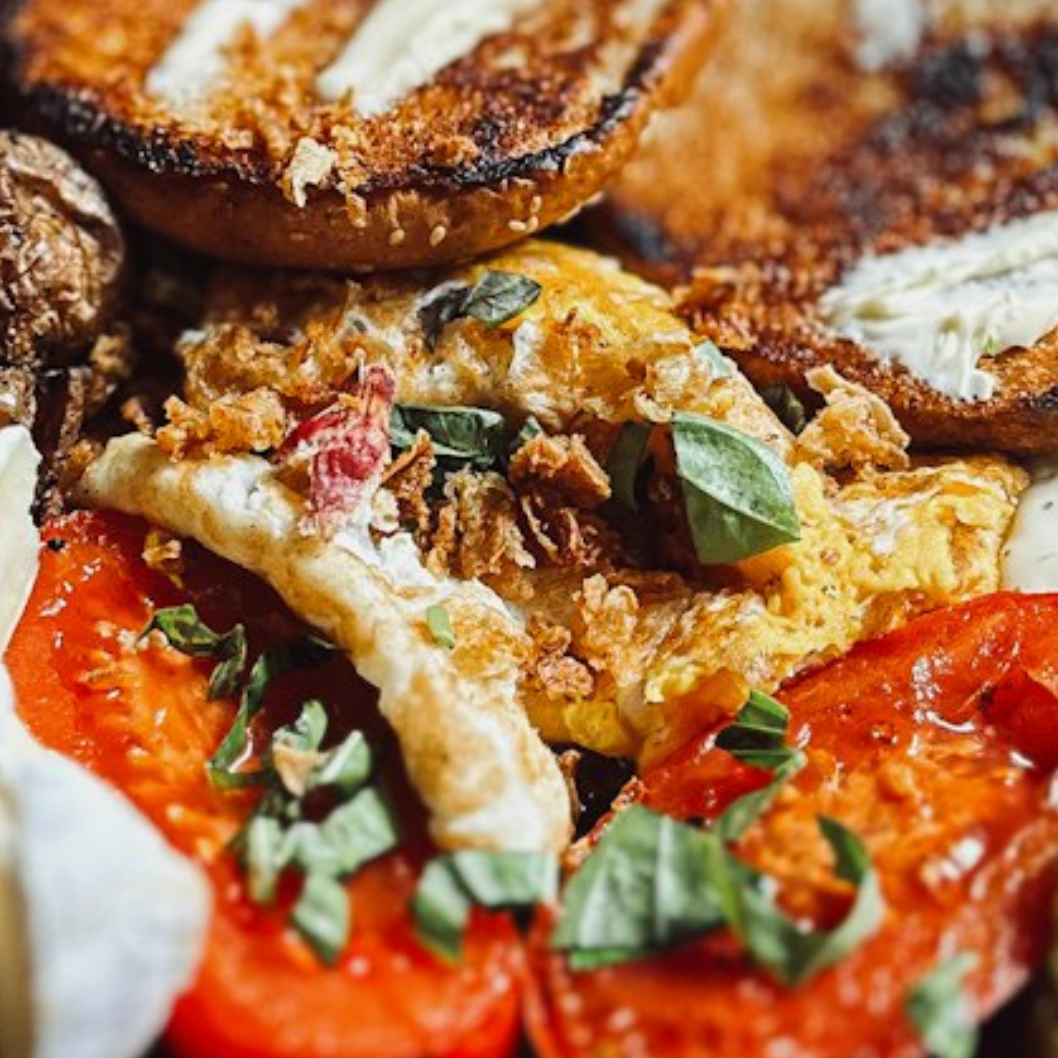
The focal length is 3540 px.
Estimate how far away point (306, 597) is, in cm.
44.3
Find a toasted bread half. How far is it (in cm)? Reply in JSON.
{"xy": [1031, 147], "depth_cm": 50.6}
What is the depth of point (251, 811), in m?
0.43
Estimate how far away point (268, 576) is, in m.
0.45
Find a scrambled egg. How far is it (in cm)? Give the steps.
Position in the image: (554, 493)
Edges: (114, 445), (998, 582)
Size in pixels = √((998 - 114)² + (582 - 445)²) = 895 px
Physical size ≈ 11.5 cm
Distance = focal length · physical size / size in pixels = 3540 · 11.5 / 895 = 45.5 cm
